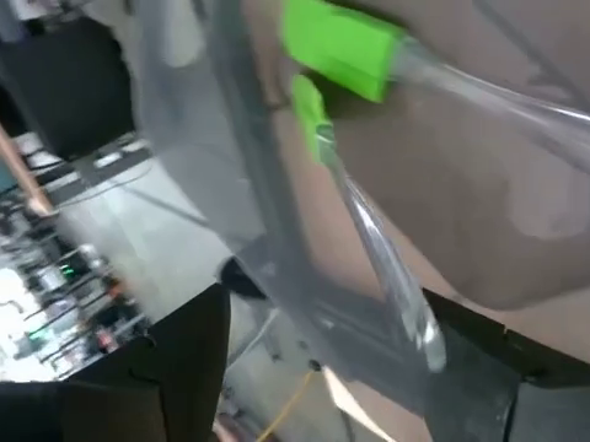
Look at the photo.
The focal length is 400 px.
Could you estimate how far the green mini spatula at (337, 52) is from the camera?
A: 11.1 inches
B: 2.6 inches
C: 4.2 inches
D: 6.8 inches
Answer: D: 6.8 inches
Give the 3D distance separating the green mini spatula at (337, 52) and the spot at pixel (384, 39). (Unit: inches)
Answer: 1.0 inches
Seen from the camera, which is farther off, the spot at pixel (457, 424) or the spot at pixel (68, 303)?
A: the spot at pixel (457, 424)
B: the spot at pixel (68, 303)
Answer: B: the spot at pixel (68, 303)
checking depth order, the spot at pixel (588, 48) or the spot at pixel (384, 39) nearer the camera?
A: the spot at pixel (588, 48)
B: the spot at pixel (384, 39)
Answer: A: the spot at pixel (588, 48)
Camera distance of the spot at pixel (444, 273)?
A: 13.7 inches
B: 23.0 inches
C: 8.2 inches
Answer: C: 8.2 inches
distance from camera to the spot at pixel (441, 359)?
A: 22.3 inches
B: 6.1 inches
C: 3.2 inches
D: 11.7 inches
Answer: C: 3.2 inches
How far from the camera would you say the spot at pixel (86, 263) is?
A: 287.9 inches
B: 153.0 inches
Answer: B: 153.0 inches
